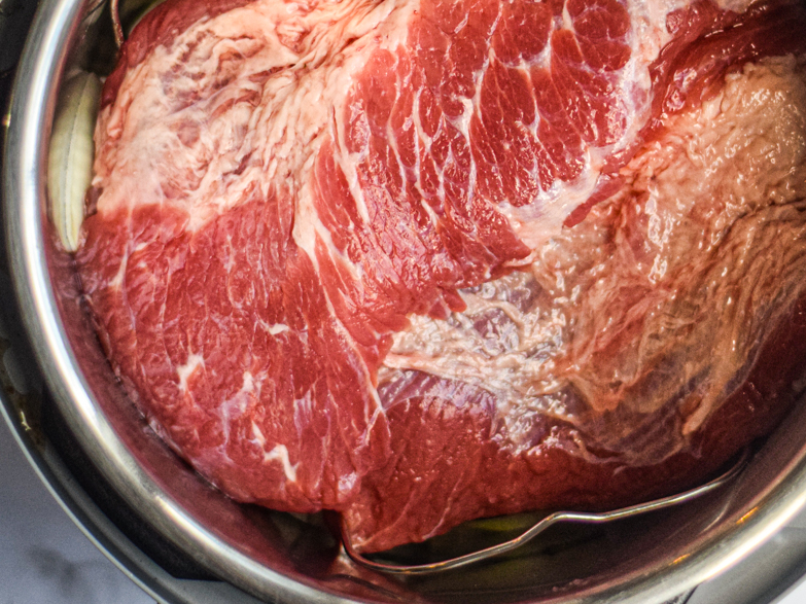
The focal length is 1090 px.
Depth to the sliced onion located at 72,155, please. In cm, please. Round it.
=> 29 cm
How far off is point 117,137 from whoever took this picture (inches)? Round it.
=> 11 in
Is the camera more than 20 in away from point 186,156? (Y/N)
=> N
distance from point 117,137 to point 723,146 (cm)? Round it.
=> 16 cm
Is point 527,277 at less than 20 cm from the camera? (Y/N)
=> N
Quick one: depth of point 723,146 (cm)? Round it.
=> 29 cm
